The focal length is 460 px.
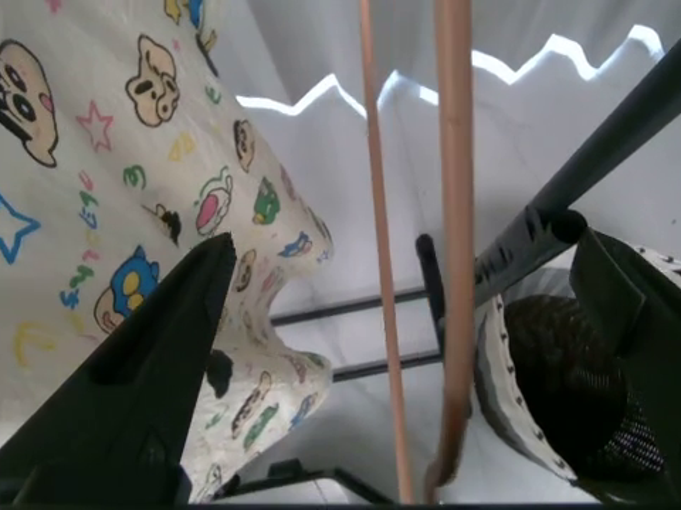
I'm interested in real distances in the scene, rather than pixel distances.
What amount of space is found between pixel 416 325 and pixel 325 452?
0.321 m

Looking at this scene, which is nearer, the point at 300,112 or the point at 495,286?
the point at 495,286

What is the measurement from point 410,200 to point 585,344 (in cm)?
48.0

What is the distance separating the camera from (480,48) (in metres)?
1.054

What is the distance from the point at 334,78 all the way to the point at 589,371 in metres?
0.845

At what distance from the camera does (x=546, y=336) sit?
921mm

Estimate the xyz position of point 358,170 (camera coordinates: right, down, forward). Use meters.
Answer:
(0.041, -0.198, 1.071)

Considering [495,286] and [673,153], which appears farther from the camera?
[673,153]

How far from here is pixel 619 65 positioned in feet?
3.626

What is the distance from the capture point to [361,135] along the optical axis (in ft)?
3.598

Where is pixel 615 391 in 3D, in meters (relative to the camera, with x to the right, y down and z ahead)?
(0.562, 0.281, 0.899)

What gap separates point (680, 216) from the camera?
3.343 feet

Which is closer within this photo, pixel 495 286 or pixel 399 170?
pixel 495 286

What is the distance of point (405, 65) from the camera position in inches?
40.26

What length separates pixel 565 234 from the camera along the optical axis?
0.300 metres

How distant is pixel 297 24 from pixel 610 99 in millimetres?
789

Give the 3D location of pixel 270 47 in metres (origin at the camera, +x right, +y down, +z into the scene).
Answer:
(-0.135, -0.400, 0.885)

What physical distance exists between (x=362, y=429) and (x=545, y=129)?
817 mm

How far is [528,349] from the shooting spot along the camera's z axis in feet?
3.047

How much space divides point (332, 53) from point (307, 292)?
0.507 m

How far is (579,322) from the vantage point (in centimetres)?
87.1
